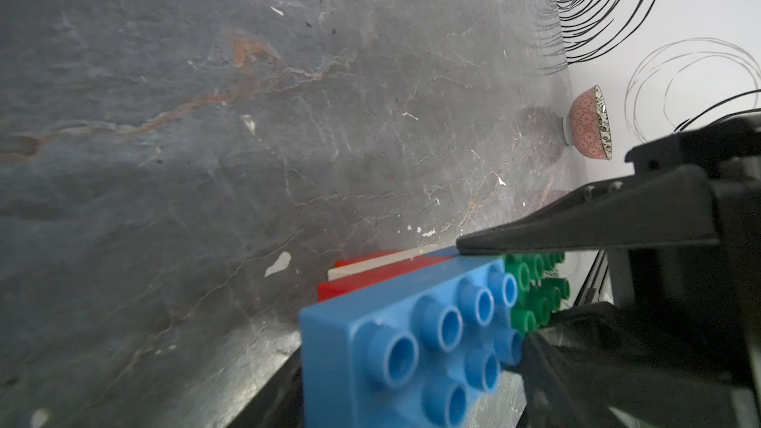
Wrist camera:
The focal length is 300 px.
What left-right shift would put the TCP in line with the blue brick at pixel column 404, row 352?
Left: 0.3 cm
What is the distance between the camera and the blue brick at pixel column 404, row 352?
Approximately 6.1 cm
